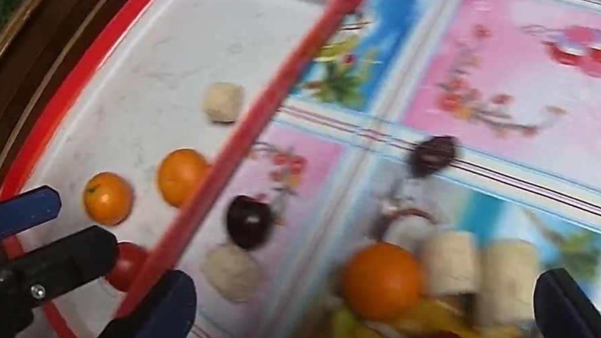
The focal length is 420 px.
Query: Which is the more faraway one, the orange fruit @ <380, 285> or the red tomato @ <131, 257>?
Result: The red tomato.
Query: Across, is the orange fruit @ <380, 285> bigger than 5 cm?
Result: No.
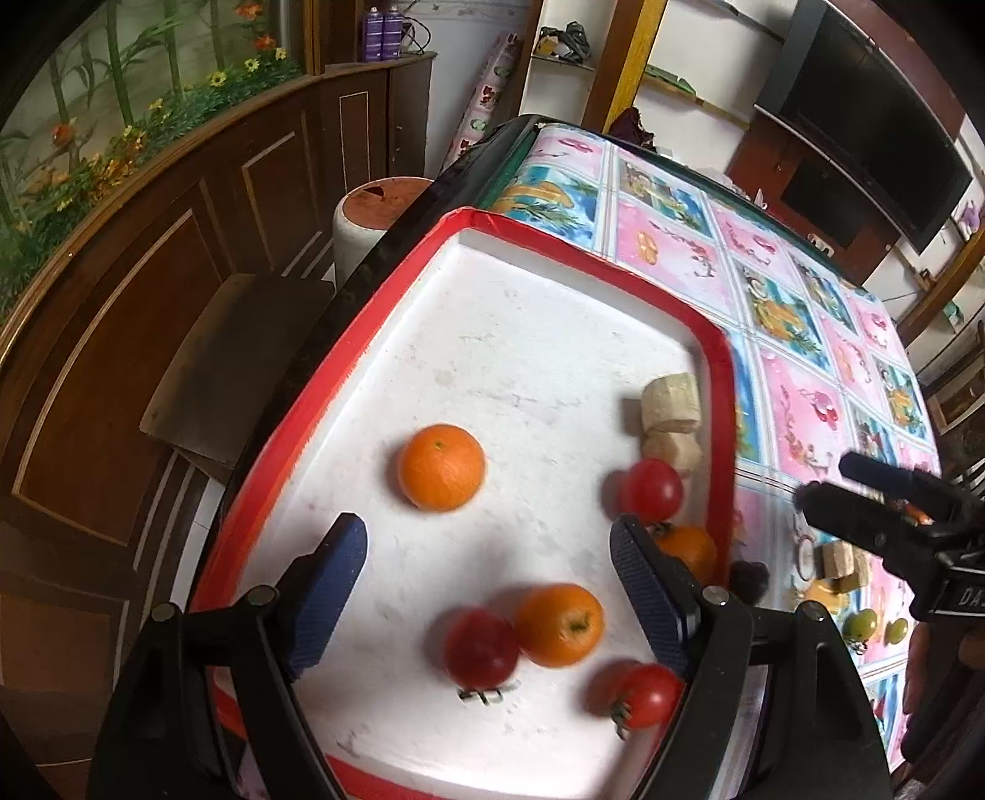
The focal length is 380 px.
Query: Which is the more faraway one, the red-rimmed white foam tray or the tomato @ <651, 493>?
Result: The red-rimmed white foam tray.
Query: Across, is the orange @ <442, 465> bigger than 7 cm?
Result: No.
